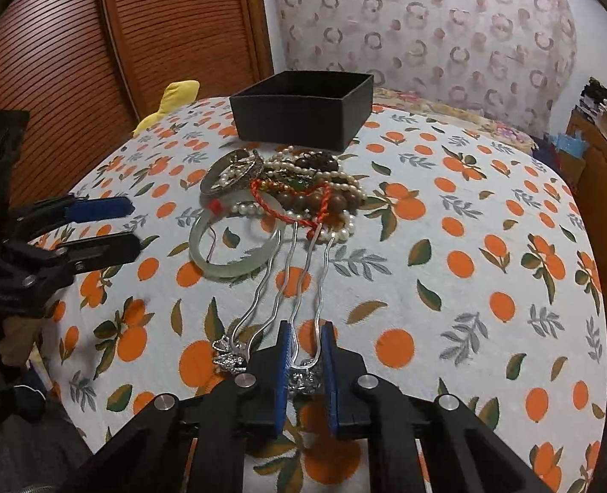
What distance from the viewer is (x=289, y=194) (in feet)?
0.637

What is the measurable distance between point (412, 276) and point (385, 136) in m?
0.187

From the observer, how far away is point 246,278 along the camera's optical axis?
162 millimetres

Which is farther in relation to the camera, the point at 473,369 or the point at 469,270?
the point at 469,270

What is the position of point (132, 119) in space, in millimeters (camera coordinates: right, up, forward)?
(-630, 484, 736)

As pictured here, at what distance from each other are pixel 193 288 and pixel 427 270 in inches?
5.92

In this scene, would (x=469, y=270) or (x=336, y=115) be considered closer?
(x=469, y=270)

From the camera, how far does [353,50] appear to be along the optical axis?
1.632 m

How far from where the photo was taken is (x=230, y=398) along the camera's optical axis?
0.066 metres

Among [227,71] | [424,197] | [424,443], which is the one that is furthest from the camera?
[227,71]

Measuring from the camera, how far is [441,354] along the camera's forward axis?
0.384 ft

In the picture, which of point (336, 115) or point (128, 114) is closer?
point (336, 115)

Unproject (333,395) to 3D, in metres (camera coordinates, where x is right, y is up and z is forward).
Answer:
(0.009, -0.047, 0.073)

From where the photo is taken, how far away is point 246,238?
185 mm

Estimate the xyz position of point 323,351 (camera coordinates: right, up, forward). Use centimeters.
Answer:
(0.8, -4.1, 9.7)

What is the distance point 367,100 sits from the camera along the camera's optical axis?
0.271 meters

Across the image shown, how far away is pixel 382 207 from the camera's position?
7.56 inches

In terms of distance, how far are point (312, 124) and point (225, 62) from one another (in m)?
1.119

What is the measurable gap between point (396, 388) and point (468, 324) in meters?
0.085

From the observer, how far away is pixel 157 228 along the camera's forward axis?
0.205 meters

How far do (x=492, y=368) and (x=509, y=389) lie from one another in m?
0.018

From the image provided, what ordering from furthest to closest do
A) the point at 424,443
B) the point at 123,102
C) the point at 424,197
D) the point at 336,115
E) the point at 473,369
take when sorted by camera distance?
the point at 123,102
the point at 336,115
the point at 424,197
the point at 473,369
the point at 424,443

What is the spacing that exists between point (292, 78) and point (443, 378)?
380 mm
